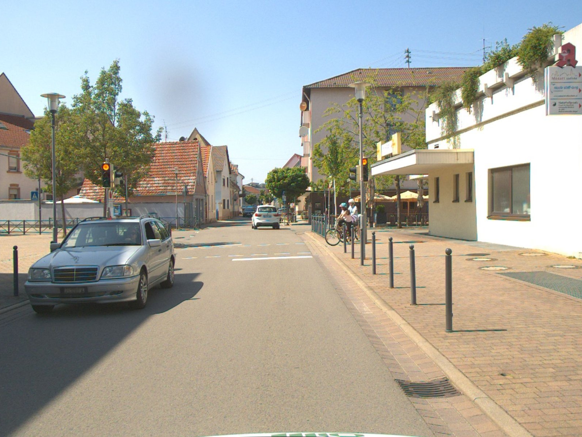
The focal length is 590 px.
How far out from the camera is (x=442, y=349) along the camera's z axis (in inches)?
251

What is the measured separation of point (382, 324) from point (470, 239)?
14.1m

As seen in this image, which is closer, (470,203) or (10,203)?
(470,203)

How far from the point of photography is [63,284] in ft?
28.7

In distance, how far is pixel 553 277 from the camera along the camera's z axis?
1102cm

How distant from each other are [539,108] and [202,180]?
43987 millimetres

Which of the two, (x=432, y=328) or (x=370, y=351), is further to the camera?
(x=432, y=328)

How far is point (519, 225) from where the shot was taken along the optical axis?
17392 mm

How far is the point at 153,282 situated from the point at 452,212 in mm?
15400

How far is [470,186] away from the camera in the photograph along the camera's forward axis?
70.1ft

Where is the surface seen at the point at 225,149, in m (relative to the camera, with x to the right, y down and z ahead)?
(-8.50, -8.53, 75.76)

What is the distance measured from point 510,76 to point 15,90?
60.9m

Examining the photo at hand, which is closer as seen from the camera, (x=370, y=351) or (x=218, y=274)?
(x=370, y=351)

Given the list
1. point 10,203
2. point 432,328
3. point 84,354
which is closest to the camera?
point 84,354

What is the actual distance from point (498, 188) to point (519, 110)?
117 inches

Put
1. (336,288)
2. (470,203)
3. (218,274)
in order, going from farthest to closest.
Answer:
(470,203) → (218,274) → (336,288)

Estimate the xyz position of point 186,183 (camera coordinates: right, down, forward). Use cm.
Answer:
(-943, -299, 5314)

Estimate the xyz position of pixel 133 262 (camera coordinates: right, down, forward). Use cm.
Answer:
(-245, 65, 912)

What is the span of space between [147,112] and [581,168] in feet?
64.6

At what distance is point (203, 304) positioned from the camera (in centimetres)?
944

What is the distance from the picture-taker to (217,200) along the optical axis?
238ft

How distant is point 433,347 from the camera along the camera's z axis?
648cm

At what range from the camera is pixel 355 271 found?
44.0 feet
